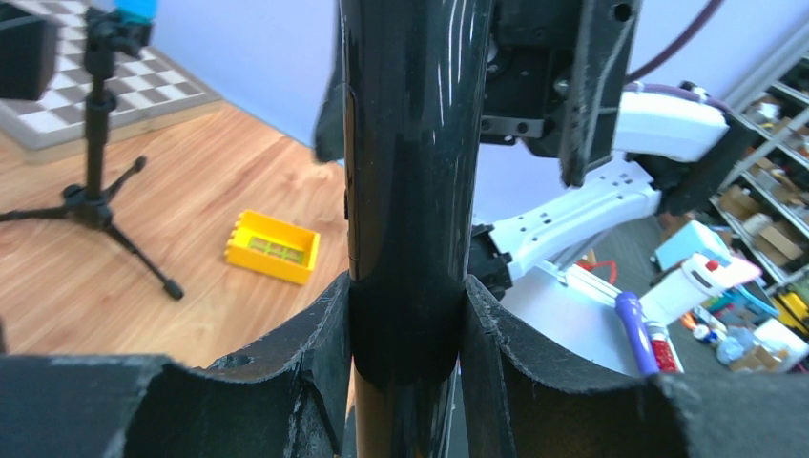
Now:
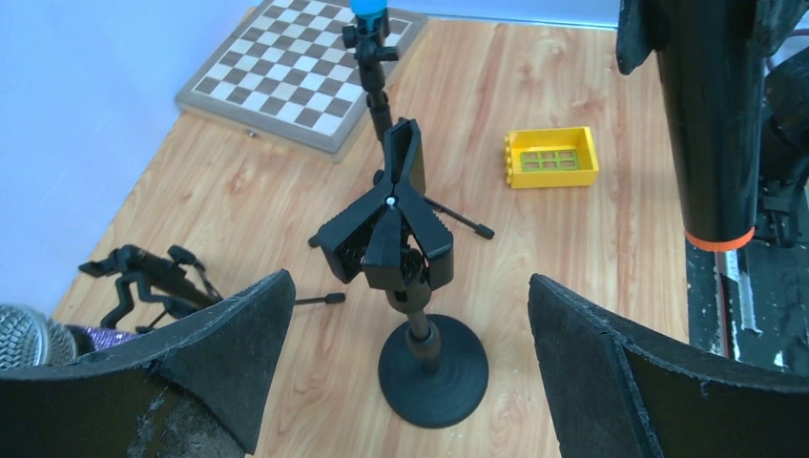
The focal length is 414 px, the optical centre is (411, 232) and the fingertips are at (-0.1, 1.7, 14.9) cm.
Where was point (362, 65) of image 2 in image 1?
[90, 43]
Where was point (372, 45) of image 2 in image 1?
[113, 30]
